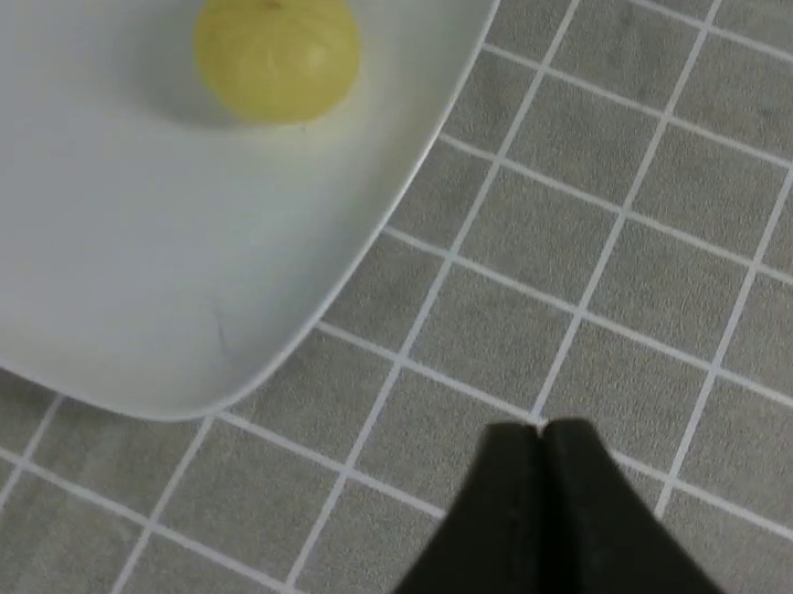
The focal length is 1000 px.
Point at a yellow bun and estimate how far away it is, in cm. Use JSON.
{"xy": [275, 28], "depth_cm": 32.4}
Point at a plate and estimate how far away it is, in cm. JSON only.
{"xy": [19, 184], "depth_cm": 35.2}
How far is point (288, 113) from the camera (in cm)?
33.6
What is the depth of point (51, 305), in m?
0.339
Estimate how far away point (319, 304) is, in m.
0.319
